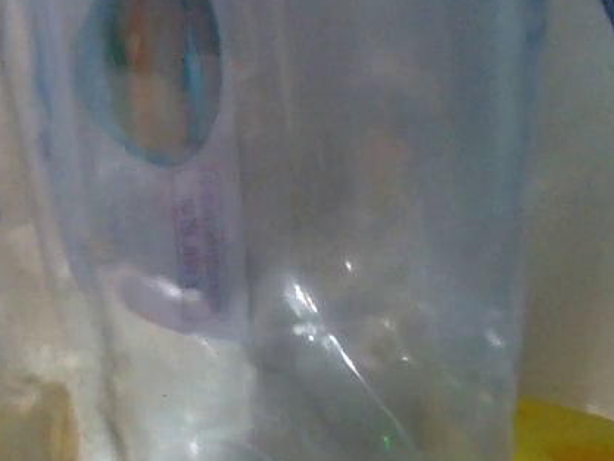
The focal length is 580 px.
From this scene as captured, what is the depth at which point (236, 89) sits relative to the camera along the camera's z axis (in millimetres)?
74

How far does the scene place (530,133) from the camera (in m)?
0.078

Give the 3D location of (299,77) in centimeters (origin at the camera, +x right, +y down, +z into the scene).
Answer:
(-0.1, -2.0, 7.4)

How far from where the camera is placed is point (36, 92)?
0.077 m

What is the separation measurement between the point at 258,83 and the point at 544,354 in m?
0.057

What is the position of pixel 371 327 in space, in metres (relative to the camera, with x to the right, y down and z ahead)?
(0.009, 0.014, 0.085)

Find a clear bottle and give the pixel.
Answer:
(243,209)

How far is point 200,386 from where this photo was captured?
0.288 ft

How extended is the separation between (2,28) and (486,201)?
7.0cm

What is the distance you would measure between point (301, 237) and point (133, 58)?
34 millimetres

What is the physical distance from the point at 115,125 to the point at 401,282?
45 mm

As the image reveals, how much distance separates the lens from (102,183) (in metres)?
0.081

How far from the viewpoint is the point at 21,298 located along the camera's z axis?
0.089 m

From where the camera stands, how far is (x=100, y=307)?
0.087 m

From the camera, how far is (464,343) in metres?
0.086
